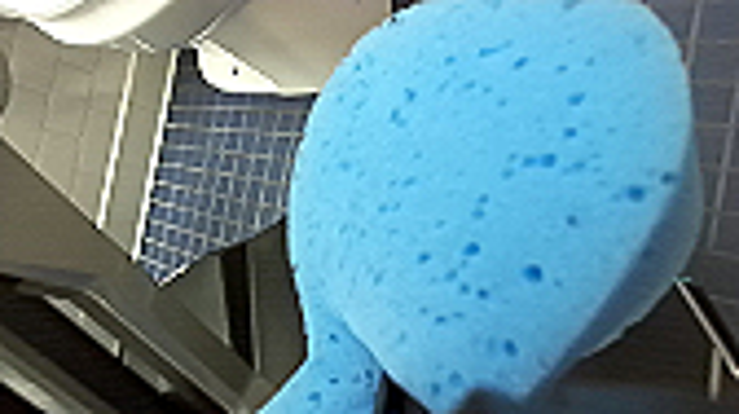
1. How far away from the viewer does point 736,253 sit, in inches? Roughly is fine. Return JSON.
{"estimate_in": 18}
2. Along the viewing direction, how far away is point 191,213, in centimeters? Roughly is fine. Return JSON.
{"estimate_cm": 91}
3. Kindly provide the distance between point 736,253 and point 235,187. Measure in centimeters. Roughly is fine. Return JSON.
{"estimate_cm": 83}
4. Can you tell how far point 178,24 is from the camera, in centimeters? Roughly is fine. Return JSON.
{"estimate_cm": 46}
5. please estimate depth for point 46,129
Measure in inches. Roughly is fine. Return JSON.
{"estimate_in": 31}
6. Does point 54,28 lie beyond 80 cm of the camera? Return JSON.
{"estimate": false}
